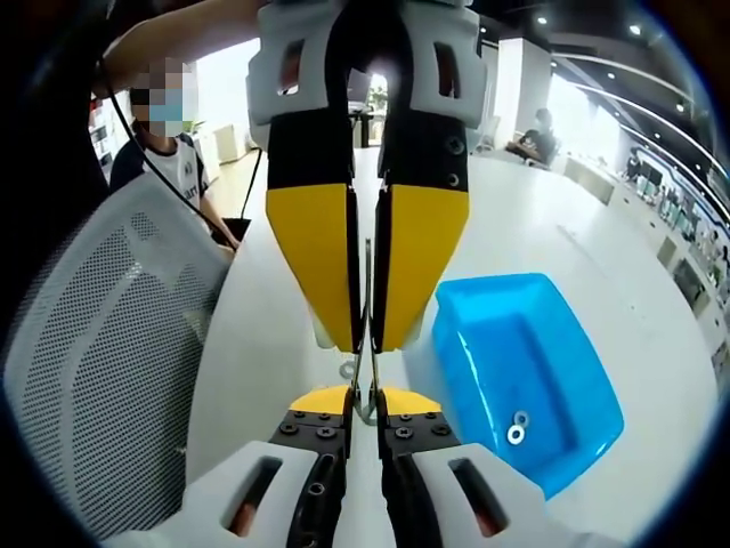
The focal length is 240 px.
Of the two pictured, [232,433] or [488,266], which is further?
[488,266]

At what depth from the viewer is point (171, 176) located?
484 mm

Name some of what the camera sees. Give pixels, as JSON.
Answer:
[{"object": "tweezers", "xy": [364, 341]}]

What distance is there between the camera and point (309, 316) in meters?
0.213

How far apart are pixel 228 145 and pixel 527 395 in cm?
424.7

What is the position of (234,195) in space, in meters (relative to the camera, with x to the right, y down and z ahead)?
(-1.399, -0.877, 2.147)

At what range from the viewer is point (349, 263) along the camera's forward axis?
0.198ft

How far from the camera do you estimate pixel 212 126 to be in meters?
2.681

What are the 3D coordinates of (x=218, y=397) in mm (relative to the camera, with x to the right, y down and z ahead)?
(-119, 94, 148)

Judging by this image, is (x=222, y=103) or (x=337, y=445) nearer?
(x=337, y=445)

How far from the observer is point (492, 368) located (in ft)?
0.566

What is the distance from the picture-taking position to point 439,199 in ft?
0.184

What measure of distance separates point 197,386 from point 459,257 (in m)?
0.308

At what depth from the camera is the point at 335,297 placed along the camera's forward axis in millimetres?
62

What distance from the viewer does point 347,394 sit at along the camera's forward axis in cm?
9.4

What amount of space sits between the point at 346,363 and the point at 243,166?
148.22 inches

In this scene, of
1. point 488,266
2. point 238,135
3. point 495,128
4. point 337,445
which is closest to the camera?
point 337,445

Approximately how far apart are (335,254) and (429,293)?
1.05 inches
